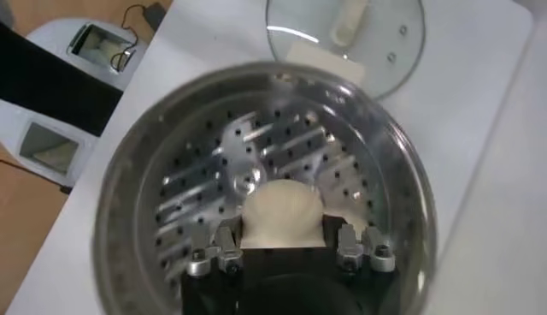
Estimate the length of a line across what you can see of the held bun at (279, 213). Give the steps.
Actual span ≈ 6.7 cm
Edges: (242, 214), (323, 212)
Span in the image = sqrt((323 - 242)^2 + (214 - 212)^2) = 81 px
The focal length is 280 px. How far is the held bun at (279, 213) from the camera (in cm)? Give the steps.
Distance from the camera = focal length * actual span / span in the image = 280 * 6.7 / 81 = 23.2 cm
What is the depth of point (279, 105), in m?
0.321
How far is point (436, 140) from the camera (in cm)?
49.8
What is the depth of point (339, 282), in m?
0.137
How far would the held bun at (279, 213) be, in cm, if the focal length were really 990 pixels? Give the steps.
Distance from the camera = focal length * actual span / span in the image = 990 * 6.7 / 81 = 81.9 cm
